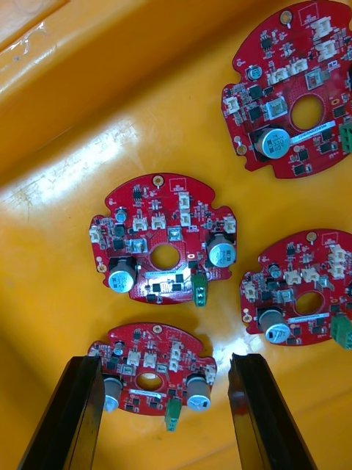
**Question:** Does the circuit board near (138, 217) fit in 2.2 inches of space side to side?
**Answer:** No

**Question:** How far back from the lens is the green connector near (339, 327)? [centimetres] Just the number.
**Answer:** 19.0

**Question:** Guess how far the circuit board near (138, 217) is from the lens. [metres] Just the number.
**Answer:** 0.175

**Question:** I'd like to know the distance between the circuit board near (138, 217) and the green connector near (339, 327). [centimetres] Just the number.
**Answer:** 15.1

